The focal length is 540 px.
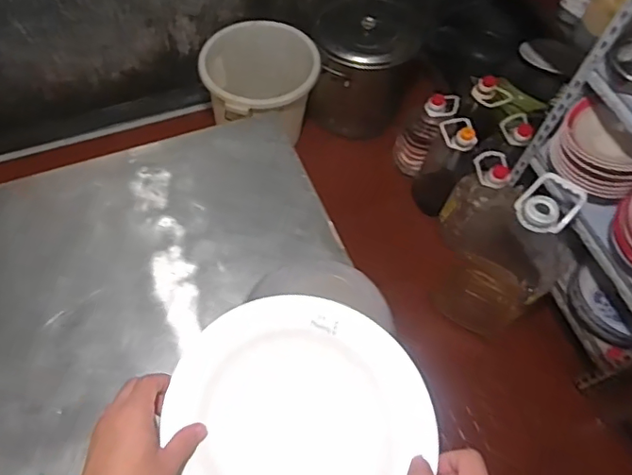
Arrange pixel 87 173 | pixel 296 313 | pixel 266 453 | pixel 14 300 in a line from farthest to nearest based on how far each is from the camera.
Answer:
pixel 87 173 → pixel 14 300 → pixel 296 313 → pixel 266 453

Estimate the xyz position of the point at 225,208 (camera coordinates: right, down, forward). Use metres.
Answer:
(-0.157, -0.051, 0.901)

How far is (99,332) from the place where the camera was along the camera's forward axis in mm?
771

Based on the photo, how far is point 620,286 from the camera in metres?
1.462

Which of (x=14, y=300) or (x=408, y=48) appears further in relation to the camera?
(x=408, y=48)

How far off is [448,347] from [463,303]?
0.173 metres

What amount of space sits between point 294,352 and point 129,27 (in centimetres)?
155.4

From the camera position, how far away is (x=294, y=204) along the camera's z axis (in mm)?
914

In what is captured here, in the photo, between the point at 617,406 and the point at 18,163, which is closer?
the point at 617,406

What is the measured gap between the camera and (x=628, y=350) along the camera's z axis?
4.883 ft

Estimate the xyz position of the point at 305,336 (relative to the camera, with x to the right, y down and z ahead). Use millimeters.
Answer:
(-16, 111, 609)

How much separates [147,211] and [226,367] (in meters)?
0.398

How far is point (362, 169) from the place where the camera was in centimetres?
201.2

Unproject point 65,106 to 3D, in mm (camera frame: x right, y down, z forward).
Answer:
(-946, -495, 1892)

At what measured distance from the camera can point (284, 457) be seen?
1.835 feet

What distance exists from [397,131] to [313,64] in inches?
19.22

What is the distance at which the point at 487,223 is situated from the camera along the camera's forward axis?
1.614m

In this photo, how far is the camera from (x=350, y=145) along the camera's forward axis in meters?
2.002

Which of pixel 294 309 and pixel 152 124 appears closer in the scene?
pixel 294 309

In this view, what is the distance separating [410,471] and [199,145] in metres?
0.649

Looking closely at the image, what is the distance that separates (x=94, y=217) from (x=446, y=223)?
3.960ft

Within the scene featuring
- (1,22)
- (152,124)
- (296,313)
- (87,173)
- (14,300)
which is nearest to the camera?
(296,313)

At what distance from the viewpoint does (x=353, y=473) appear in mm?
552
